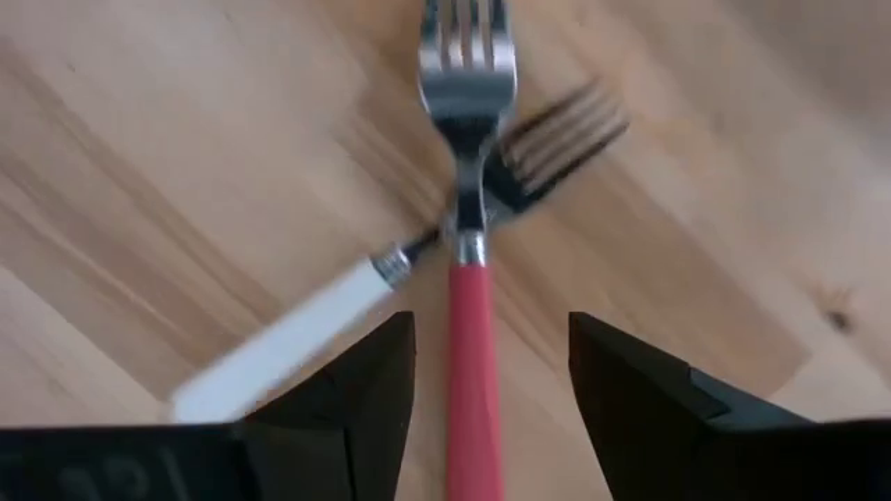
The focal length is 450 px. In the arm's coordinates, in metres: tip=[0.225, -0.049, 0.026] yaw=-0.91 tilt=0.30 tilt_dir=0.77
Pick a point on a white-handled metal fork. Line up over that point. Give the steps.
White-handled metal fork: at (327, 313)
Spot straight below the gripper: (490, 302)
Error right in the picture ≈ -0.051 m
Error up in the picture ≈ -0.004 m
Picture right, in the arm's axes = (cos(yaw), sin(yaw)) = (cos(-0.91), sin(-0.91)) = (0.614, -0.790)
Picture up, in the arm's axes = (-sin(yaw), cos(yaw)) = (0.790, 0.614)
Move = error right × picture right + error up × picture up = -0.051 × (0.614, -0.790) + (-0.004) × (0.790, 0.614) = (-0.034, 0.038) m
Goal = tip + move = (0.225, -0.049) + (-0.034, 0.038) = (0.191, -0.011) m
Distance to move = √((-0.034)² + 0.038²) = 0.051 m
Lined up before the move (within 0.02 m)? 0.051 ≥ 0.02, so no
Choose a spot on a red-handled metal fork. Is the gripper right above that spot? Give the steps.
Red-handled metal fork: at (471, 279)
Spot straight below the gripper: (490, 302)
Error right in the picture ≈ -0.006 m
Error up in the picture ≈ 0.007 m
Picture right, in the arm's axes = (cos(yaw), sin(yaw)) = (cos(-0.91), sin(-0.91)) = (0.614, -0.790)
Picture up, in the arm's axes = (-sin(yaw), cos(yaw)) = (0.790, 0.614)
Move = error right × picture right + error up × picture up = -0.006 × (0.614, -0.790) + 0.007 × (0.790, 0.614) = (0.002, 0.009) m
Goal = tip + move = (0.225, -0.049) + (0.002, 0.009) = (0.227, -0.040) m
Distance to move = √(0.002² + 0.009²) = 0.009 m
Lined up (within 0.02 m)? 0.009 < 0.02, so yes
